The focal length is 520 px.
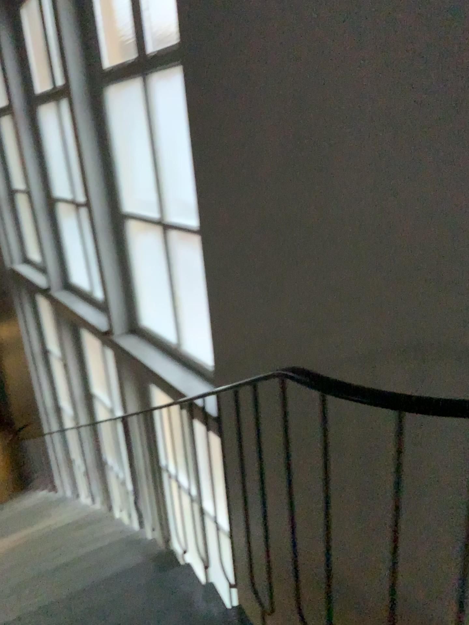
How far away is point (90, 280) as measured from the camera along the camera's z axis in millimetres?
4004

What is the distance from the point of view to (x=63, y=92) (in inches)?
151

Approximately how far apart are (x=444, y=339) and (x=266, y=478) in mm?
1158

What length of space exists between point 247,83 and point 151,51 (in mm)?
1398

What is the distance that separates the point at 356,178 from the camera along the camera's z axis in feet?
4.87

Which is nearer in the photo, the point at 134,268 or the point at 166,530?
the point at 166,530

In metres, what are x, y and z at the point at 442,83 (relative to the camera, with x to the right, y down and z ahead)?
(0.48, -0.51, 1.20)

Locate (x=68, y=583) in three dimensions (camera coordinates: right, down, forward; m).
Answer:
(-0.90, 1.51, 2.86)

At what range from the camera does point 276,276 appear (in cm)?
193

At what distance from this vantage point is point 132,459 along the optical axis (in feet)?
11.7

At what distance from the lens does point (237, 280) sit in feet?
7.13

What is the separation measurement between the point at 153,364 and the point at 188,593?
1.59 m

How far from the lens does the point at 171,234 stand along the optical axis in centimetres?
313

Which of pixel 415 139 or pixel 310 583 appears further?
pixel 310 583

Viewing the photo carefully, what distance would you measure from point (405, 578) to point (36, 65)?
4.20 meters

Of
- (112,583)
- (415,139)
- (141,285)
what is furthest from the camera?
(141,285)

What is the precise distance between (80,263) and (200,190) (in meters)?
2.15

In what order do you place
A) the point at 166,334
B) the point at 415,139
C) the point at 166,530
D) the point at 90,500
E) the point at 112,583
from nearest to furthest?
the point at 415,139 → the point at 112,583 → the point at 166,530 → the point at 166,334 → the point at 90,500

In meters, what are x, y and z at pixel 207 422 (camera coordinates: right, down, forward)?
(-0.13, 0.58, 2.60)

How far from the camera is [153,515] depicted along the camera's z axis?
2977mm

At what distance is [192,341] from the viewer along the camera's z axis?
320 cm

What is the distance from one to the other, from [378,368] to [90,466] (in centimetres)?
392

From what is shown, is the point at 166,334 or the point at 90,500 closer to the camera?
the point at 166,334
